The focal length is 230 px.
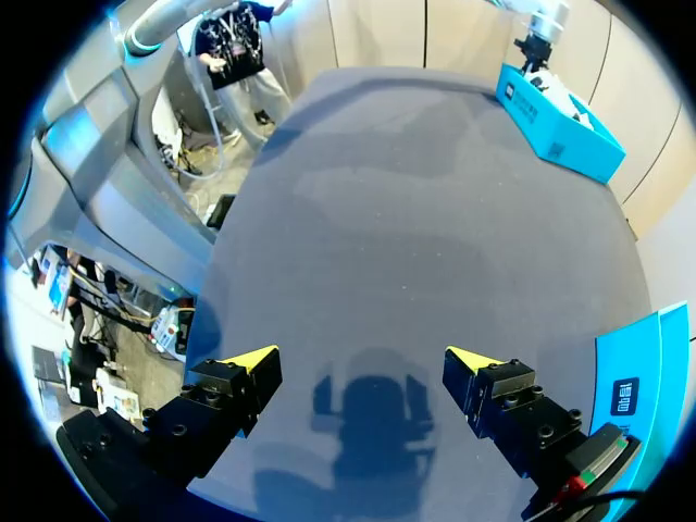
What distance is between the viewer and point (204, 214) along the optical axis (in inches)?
56.18

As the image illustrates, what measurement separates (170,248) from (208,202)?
1.312 meters

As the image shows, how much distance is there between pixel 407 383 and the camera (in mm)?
231

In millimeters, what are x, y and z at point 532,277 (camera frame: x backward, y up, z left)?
(-266, -15, -245)

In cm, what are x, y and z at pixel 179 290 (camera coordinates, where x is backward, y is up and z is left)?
(-59.4, -7.9, 62.3)

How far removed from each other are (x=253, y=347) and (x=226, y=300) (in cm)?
8.5

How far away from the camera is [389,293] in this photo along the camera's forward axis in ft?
0.909

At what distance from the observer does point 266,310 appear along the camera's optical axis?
0.279 meters

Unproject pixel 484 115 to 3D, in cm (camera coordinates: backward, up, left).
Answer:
(-44.9, 40.6, -32.5)

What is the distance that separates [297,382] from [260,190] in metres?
0.327

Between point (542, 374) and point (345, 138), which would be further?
point (345, 138)

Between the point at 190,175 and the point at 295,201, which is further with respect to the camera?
the point at 190,175

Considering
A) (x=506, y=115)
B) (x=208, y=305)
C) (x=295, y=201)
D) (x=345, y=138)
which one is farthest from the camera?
(x=506, y=115)

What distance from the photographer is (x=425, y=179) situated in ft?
1.150

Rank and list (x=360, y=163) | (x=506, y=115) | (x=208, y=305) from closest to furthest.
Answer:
(x=208, y=305) < (x=360, y=163) < (x=506, y=115)

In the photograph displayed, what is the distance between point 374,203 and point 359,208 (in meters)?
0.024

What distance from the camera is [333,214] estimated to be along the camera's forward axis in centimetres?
33.3

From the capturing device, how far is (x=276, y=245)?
32.0cm

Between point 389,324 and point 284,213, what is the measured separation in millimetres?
234

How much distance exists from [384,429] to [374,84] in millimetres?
836

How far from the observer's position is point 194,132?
1906 mm

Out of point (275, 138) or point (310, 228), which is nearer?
point (310, 228)

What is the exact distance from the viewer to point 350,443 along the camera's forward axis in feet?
0.672
